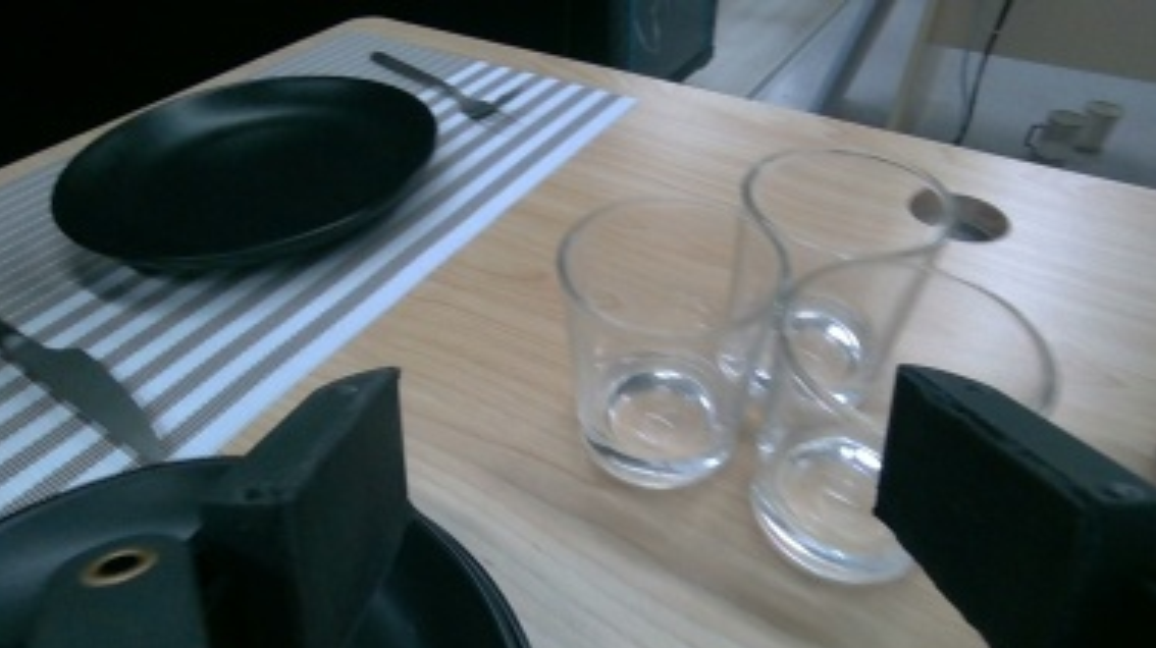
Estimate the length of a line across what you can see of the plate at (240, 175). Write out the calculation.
Real span ≈ 20.5 cm
Edges: (57, 217), (435, 129)
Apparent span = √((435 - 57)² + (217 - 129)²) = 388 px
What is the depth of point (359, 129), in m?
0.436
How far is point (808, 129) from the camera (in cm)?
44.7
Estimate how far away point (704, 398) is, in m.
0.210
